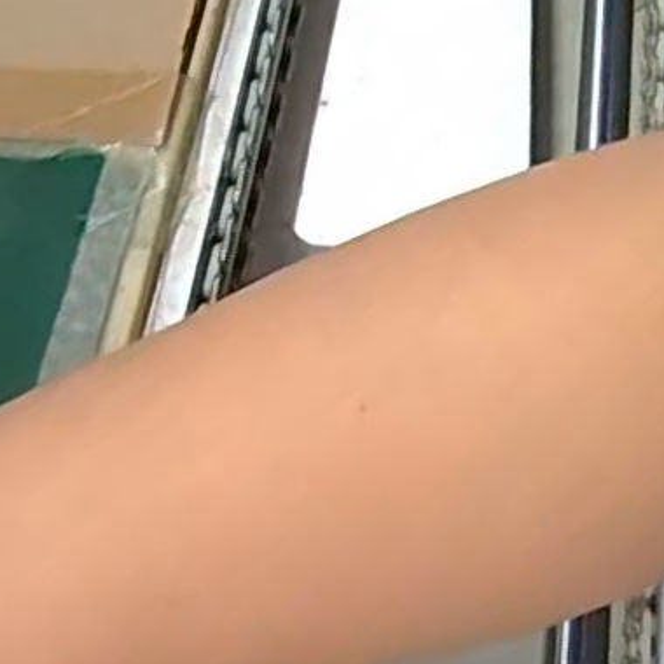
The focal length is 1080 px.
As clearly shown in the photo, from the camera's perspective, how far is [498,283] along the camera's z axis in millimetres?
154

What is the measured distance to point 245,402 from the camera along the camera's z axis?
16.1 cm

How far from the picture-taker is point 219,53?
32.4cm

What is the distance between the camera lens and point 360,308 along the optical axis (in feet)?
0.527

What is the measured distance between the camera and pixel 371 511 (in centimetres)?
15.4

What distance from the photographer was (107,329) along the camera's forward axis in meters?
0.288

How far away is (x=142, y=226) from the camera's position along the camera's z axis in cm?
29.9

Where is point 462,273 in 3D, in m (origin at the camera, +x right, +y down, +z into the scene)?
(0.019, -0.009, 0.157)

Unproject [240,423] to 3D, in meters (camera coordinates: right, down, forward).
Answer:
(-0.013, 0.013, 0.160)

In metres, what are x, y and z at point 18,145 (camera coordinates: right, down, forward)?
(-0.090, -0.055, 0.314)

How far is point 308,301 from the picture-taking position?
0.164 metres

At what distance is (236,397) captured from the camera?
162 millimetres
